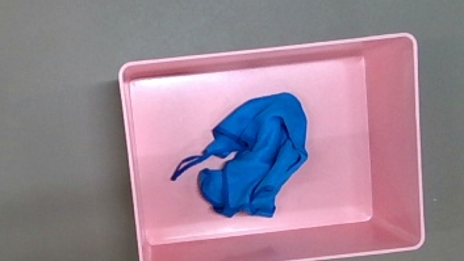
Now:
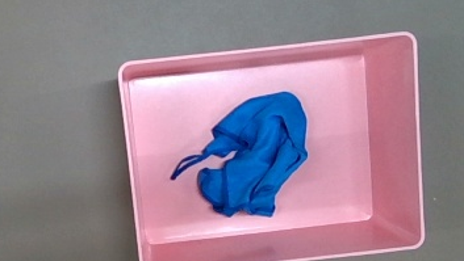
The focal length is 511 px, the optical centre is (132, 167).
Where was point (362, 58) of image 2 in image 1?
[362, 59]
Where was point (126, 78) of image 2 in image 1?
[127, 78]
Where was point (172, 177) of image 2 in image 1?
[173, 178]
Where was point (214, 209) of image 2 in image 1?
[215, 209]
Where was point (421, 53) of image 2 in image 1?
[421, 54]
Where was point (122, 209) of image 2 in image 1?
[123, 209]
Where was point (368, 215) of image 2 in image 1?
[368, 216]
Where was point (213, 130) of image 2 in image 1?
[213, 131]
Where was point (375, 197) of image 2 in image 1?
[375, 198]
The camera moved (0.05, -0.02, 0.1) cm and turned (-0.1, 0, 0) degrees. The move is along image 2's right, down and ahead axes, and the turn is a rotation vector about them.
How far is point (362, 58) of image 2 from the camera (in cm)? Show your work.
Match in image 1: (362, 59)
Lens distortion: small
Without the rotation = (362, 59) rotated by (0.1, 0, 0) degrees = (362, 58)
Parallax in x = 362 - 362 = 0 px, too small to triangulate
Estimated depth ≈ 64.8 cm
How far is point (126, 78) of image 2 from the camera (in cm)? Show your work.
Match in image 1: (127, 78)
Lens distortion: small
Without the rotation = (127, 78) rotated by (0.1, 0, 0) degrees = (127, 77)
Parallax in x = 127 - 126 = 1 px, too small to triangulate
Estimated depth ≈ 62.7 cm
